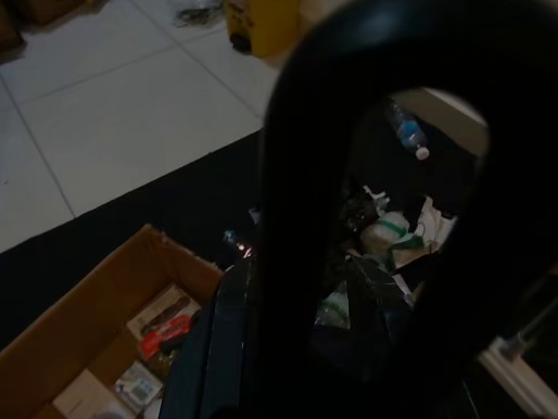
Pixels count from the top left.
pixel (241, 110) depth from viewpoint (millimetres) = 1154
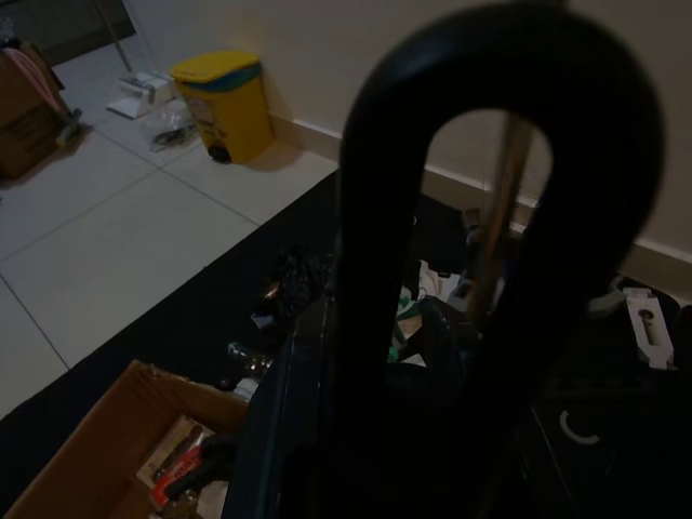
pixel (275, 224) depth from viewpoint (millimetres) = 969
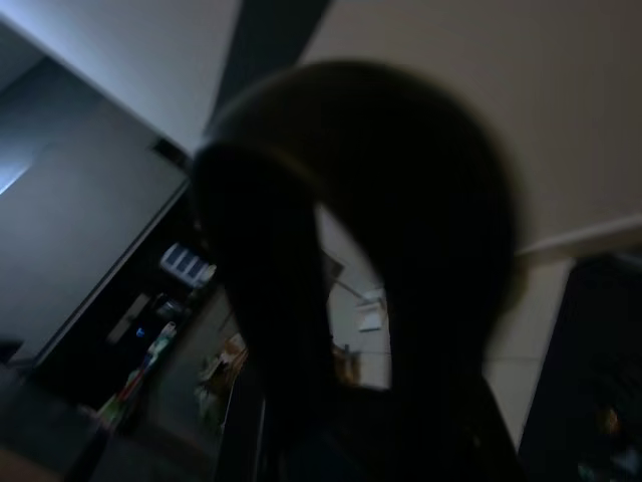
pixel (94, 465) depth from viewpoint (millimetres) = 816
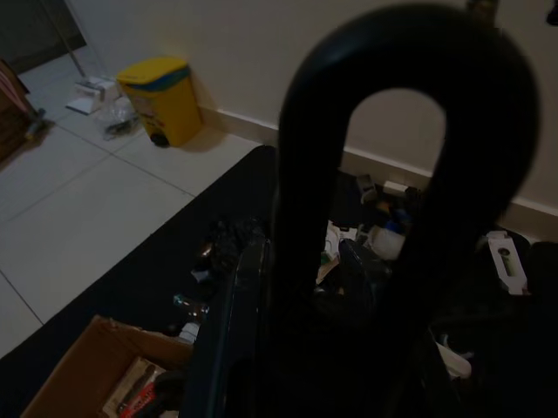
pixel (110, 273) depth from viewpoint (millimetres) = 829
